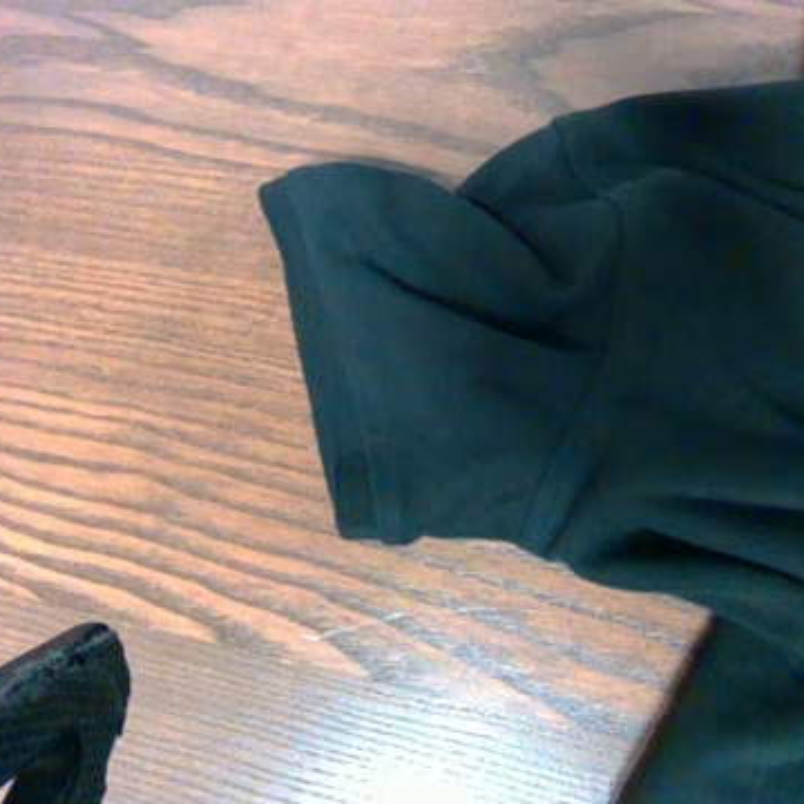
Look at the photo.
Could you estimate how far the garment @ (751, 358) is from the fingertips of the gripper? Looks like 21.3 centimeters.
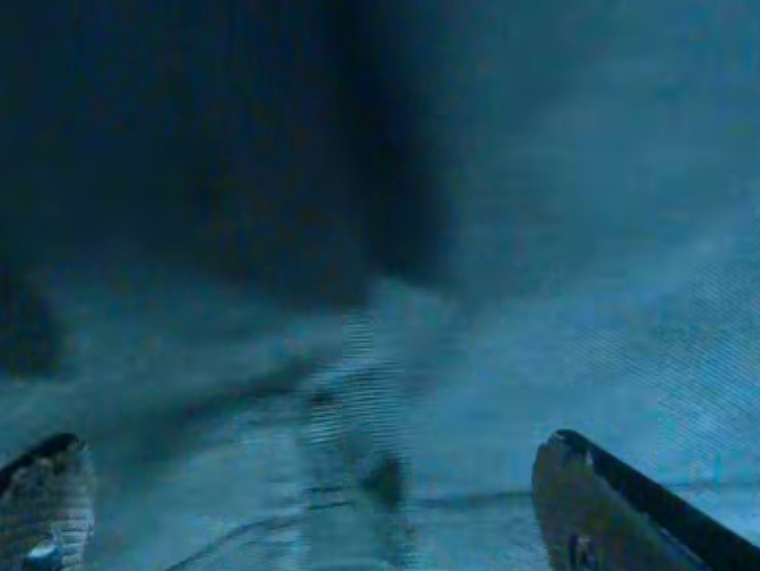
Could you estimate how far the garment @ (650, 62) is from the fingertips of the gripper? Looks like 8.9 centimeters.
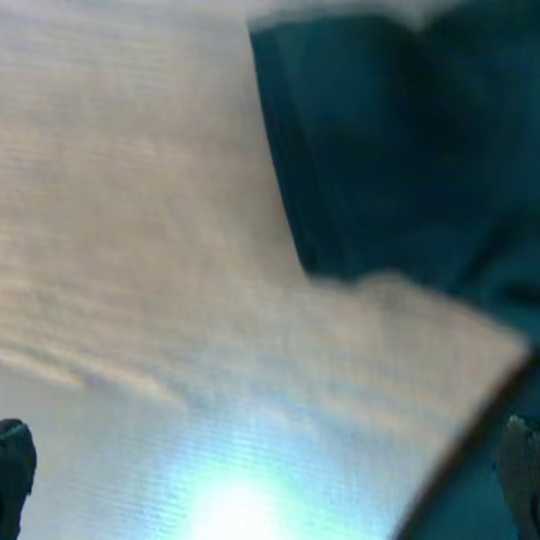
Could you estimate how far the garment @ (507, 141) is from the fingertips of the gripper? Looks like 23.1 centimeters.
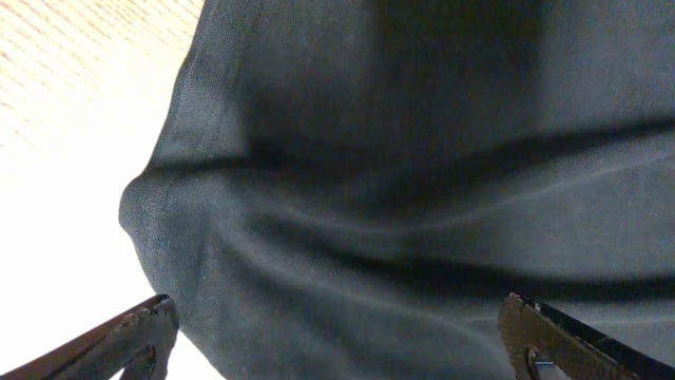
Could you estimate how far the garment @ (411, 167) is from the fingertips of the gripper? Looks like 10.7 centimeters.
